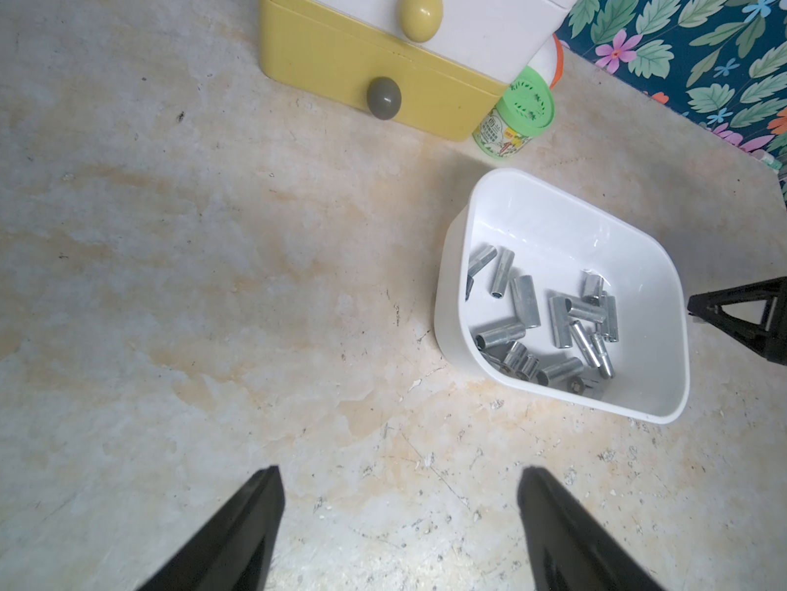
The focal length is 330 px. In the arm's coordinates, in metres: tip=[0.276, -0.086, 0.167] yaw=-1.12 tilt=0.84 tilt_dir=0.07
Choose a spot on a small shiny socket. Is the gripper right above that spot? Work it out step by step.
Small shiny socket: at (523, 284)
Going straight down, the gripper lands at: (324, 437)
Offset right in the picture ~ 0.175 m
Offset up in the picture ~ 0.123 m
Picture right, in the arm's axes = (cos(yaw), sin(yaw)) = (cos(-1.12), sin(-1.12)) = (0.436, -0.900)
Picture up, in the arm's axes = (-sin(yaw), cos(yaw)) = (0.900, 0.436)
Move = offset right * picture right + offset up * picture up = 0.175 * (0.436, -0.900) + 0.123 * (0.900, 0.436) = (0.187, -0.104) m
Target = tip + move = (0.276, -0.086) + (0.187, -0.104) = (0.463, -0.190) m
Distance to move = sqrt(0.187**2 + (-0.104)**2) = 0.214 m
Lined up (within 0.02 m)? 0.214 >= 0.02, so no
